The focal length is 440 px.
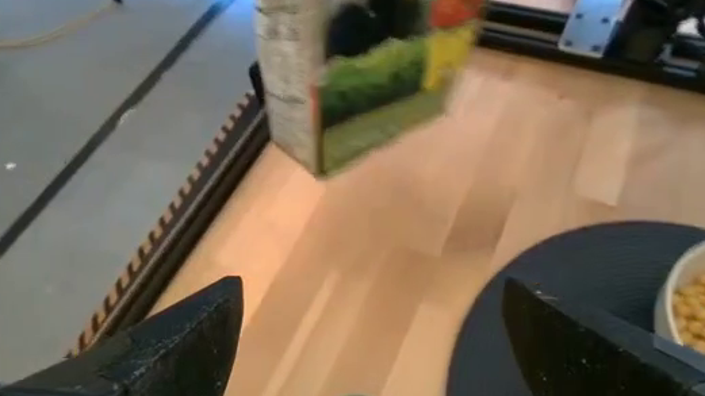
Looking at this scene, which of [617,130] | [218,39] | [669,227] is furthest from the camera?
[218,39]

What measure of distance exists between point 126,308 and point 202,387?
0.400 meters

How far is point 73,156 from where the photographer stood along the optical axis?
5.727 feet

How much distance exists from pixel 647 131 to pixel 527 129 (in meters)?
0.126

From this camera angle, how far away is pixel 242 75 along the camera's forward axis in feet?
6.407

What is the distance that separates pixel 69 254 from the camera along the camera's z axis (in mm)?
1473

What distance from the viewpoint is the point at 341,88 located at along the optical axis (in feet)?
1.025

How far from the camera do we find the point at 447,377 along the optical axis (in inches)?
14.81

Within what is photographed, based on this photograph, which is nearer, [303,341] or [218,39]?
[303,341]

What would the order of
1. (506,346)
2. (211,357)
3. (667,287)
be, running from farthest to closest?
1. (506,346)
2. (667,287)
3. (211,357)

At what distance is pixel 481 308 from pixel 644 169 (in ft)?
0.792

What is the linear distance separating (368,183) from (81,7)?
264.7 centimetres

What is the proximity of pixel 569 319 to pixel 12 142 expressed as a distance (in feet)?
7.637

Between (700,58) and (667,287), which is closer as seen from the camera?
(667,287)

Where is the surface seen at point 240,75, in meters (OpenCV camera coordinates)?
(-0.504, -0.549, 1.955)

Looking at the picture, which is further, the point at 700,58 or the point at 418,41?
the point at 700,58

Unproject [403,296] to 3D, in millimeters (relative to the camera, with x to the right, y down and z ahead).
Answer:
(49, 95, 421)

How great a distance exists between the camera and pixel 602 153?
491 millimetres

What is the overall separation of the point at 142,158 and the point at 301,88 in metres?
1.622

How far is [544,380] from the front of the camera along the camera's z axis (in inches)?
3.49

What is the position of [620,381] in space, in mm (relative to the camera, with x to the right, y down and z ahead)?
(42, 29, 69)

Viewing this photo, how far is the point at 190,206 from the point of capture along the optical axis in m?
0.483

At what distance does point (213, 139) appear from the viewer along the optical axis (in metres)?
1.735
